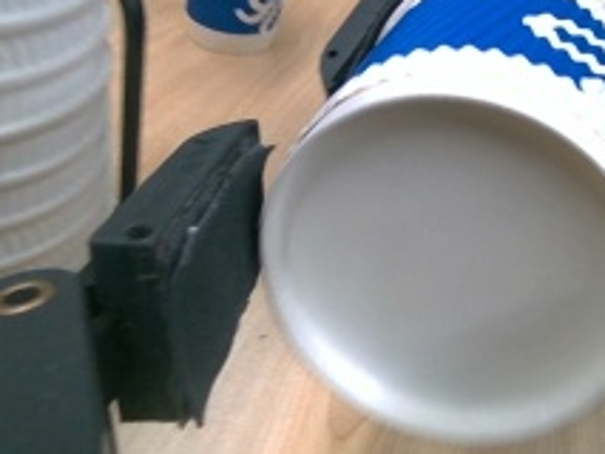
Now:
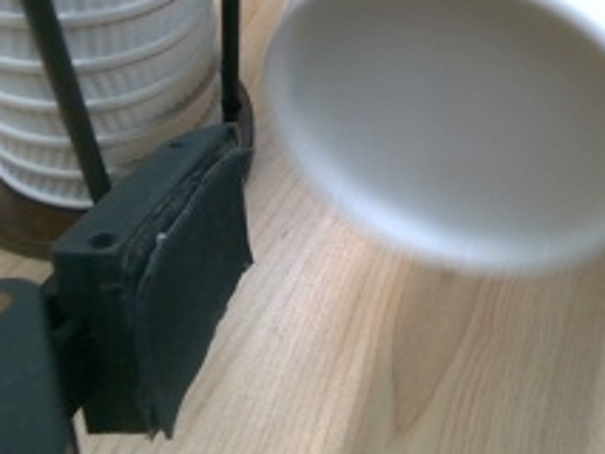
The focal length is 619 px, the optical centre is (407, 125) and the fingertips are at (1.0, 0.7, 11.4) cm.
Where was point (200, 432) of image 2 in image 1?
out of view
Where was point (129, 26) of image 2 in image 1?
[11, 195]
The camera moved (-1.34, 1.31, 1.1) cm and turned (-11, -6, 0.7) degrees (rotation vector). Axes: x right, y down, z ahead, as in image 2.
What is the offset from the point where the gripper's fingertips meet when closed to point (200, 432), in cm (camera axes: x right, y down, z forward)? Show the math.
Same point in image 1: out of view, so can't triangulate
Depth ≈ 17.1 cm
Right of the camera = (x - centre x) * depth / focal length = (200 - 407) * 17.1 / 619 = -5.7 cm
Down from the camera = (y - centre y) * depth / focal length = (432 - 125) * 17.1 / 619 = 8.5 cm
Offset = (right, down, depth) - fingertips = (-5.7, 8.5, 17.1) - (1.0, 0.7, 11.4) = (-6.7, 7.8, 5.7) cm
Is that point where the fingertips would close? no
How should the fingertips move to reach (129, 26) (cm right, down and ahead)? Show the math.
Same point in image 1: (11, 195)
Lens distortion: small
With the camera's turn undone = (11, 195) rotated by (11, 6, -0.7) degrees = (98, 79)
Parallax in y = 79 - 26 = 53 px
Pixels from centre = 79 - 125 = -46 px
Depth = (focal length * move down - pixels from centre * move ahead) / parallax = (619 * 1.31 - (-46) * 1.1) / 53 = (810.89 - (-50.6)) / 53 = 861.49 / 53 = 16.3 cm
Right of the camera = (x - centre x) * depth / focal length = (129 - 407) * 16.3 / 619 = -7.3 cm
Down from the camera = (y - centre y) * depth / focal length = (26 - 125) * 16.3 / 619 = -2.6 cm
Offset = (right, down, depth) - fingertips = (-7.3, -2.6, 16.3) - (1.0, 0.7, 11.4) = (-8.3, -3.3, 4.9) cm
Is that point where the fingertips would close? no
